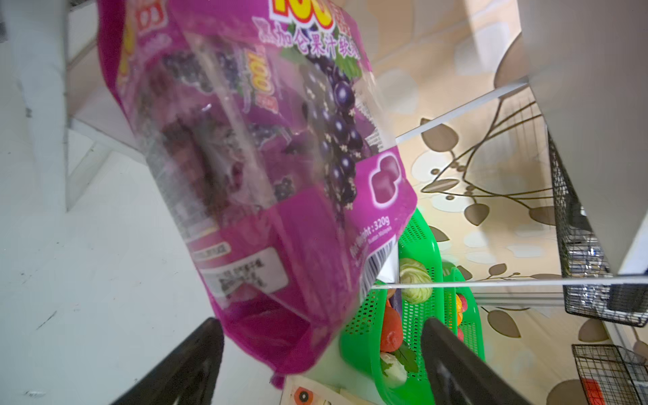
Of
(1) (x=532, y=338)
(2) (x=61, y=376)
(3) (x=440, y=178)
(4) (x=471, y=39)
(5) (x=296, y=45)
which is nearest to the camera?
(5) (x=296, y=45)

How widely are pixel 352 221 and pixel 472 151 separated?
1.332ft

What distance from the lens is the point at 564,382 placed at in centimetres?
62.8

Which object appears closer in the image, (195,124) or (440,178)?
(195,124)

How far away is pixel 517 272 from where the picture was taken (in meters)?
0.68

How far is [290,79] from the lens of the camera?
91 millimetres

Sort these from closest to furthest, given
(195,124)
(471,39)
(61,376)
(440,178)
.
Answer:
(195,124)
(61,376)
(471,39)
(440,178)

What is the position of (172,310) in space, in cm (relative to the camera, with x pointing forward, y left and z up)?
(23.1, 15.5, -10.3)

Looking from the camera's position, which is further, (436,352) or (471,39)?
(471,39)

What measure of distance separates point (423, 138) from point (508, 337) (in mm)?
766

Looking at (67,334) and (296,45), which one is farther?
(67,334)

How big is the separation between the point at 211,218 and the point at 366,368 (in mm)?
343

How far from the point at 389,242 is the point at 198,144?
4.17 inches

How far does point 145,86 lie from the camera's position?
0.07 metres

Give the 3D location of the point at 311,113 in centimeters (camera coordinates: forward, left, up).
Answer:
(9.7, 0.5, 3.6)

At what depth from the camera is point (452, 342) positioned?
0.252 feet

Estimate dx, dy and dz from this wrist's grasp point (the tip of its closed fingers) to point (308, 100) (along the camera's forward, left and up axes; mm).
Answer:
(3, 6, 92)

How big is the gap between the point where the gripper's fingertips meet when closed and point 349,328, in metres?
0.33

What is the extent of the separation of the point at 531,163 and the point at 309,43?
1.575 feet

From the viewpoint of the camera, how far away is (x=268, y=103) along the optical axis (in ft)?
0.27

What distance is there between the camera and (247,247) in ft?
0.25

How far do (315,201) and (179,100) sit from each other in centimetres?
5.4

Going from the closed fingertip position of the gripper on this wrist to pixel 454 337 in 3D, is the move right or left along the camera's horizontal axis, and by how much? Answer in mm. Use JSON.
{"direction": "right", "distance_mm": 47}

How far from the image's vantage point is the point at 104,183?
0.703 feet

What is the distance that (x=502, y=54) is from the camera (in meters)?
0.29

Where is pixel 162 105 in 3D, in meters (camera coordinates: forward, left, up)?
(0.072, 0.052, 0.029)

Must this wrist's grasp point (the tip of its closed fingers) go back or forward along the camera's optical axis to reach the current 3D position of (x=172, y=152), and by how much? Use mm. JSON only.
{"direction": "back", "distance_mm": 19}
